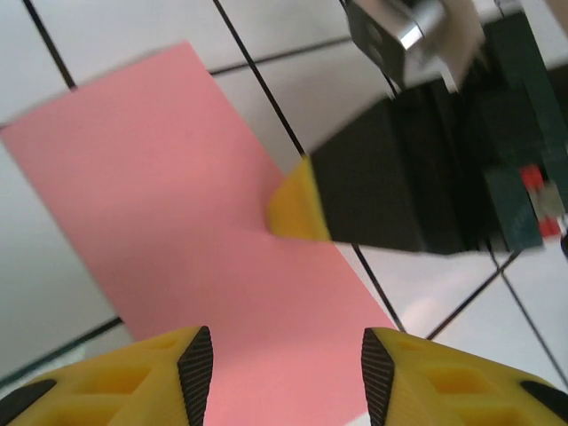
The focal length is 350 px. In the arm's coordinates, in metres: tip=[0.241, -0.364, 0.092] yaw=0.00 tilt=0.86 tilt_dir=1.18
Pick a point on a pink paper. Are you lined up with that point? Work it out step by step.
Pink paper: pixel (151, 172)
Going straight down, the gripper lands at: (215, 337)
Offset right in the image: about -0.038 m
Offset up in the image: about 0.078 m
Image right, in the arm's axes = (cos(yaw), sin(yaw)) = (cos(0.00), sin(0.00)) = (1.000, 0.000)
Image up, in the arm's axes = (-sin(yaw), cos(yaw)) = (0.000, 1.000)
Move = offset right * image right + offset up * image up = -0.038 * (1.000, 0.000) + 0.078 * (0.000, 1.000) = (-0.038, 0.078) m
New position = tip + move = (0.241, -0.364) + (-0.038, 0.078) = (0.203, -0.286) m
Length of the move = sqrt((-0.038)^2 + 0.078^2) = 0.087 m
Lined up (within 0.02 m)? 0.087 >= 0.02, so no
